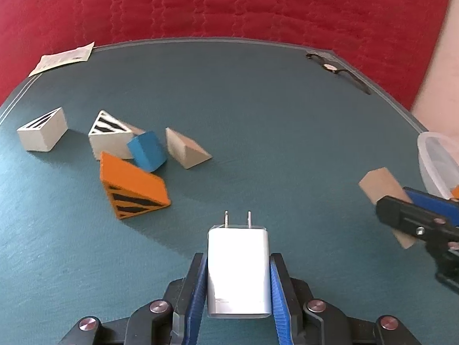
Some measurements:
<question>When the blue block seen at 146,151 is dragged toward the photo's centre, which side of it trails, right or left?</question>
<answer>left</answer>
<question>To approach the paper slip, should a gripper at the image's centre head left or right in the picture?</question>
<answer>left</answer>
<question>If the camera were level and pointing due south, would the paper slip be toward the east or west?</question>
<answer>east</answer>
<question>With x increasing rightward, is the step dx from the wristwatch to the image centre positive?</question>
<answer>no</answer>
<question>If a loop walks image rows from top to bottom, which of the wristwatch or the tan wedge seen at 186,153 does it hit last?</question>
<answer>the tan wedge</answer>
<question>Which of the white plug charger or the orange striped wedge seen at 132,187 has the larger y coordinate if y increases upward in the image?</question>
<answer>the orange striped wedge</answer>
